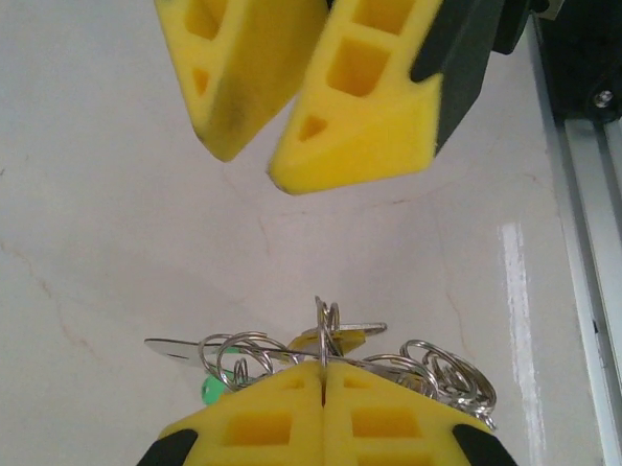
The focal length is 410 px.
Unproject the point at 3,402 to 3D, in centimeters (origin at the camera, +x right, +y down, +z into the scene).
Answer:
(-21.8, 12.1, 29.4)

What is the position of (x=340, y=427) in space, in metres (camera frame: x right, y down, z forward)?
(0.005, 0.031, 0.064)

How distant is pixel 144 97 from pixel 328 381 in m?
0.390

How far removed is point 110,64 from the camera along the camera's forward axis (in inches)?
16.52

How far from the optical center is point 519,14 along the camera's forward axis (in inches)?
4.45

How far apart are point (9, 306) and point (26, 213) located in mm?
82

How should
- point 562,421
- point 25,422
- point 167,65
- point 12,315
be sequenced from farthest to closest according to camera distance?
1. point 167,65
2. point 12,315
3. point 25,422
4. point 562,421

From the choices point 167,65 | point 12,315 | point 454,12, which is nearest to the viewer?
point 454,12

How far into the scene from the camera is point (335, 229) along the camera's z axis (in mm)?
318

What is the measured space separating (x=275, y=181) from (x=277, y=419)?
46 mm

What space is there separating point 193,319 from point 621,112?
1.219 feet

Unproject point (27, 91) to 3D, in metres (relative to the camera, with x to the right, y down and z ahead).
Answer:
(-0.287, -0.143, 0.417)

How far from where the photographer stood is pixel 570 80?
33.4cm

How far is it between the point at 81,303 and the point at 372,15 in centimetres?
31.8

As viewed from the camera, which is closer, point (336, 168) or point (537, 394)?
point (336, 168)

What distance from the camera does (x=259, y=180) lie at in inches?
13.52

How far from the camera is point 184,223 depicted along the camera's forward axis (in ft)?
1.100

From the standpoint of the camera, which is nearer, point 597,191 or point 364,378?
point 364,378

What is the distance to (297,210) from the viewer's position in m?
0.328

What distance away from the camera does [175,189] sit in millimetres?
349

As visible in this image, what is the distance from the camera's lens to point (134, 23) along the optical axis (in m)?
0.440

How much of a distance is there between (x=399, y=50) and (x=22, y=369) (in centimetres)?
34.8

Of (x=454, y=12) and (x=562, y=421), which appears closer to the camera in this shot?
(x=454, y=12)
